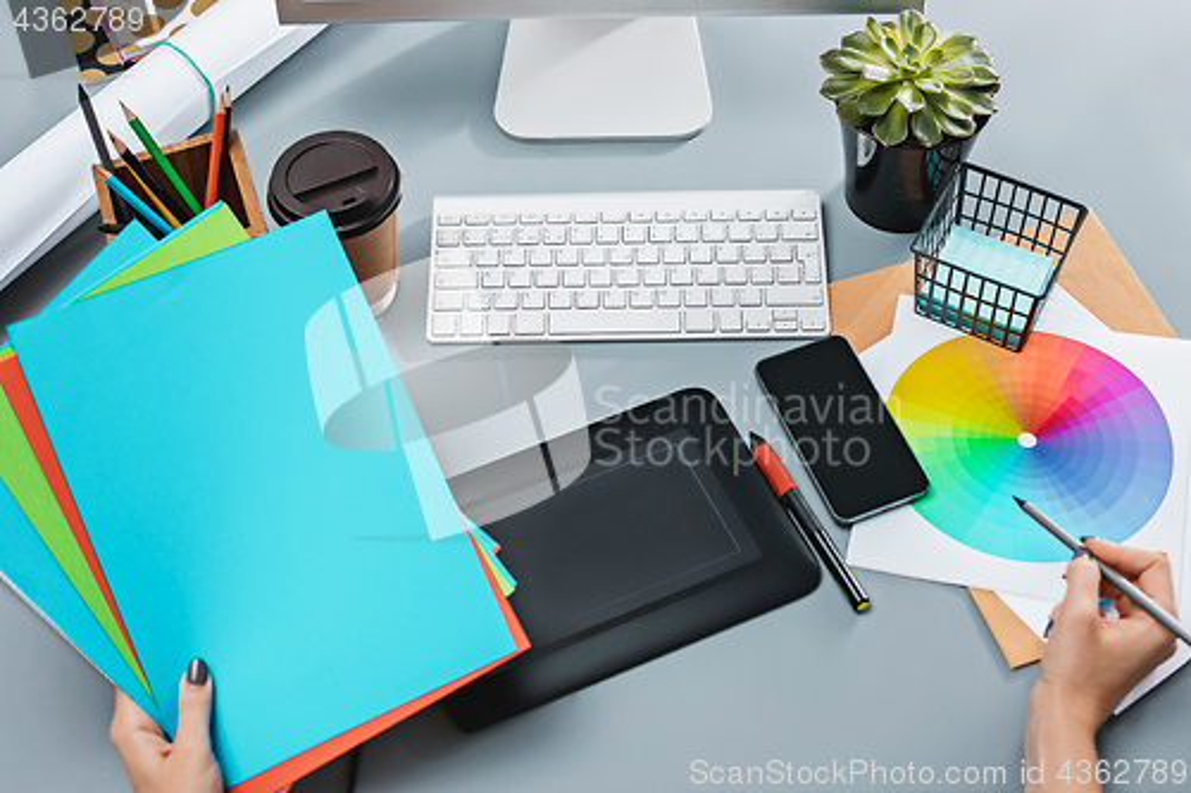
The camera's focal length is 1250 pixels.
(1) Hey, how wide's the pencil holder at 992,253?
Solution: 9.5 cm
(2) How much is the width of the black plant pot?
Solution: 9.3 cm
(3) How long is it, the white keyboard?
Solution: 27.8 cm
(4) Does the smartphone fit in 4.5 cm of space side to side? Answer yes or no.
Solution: No
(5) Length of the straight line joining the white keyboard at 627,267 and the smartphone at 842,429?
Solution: 19.1 cm
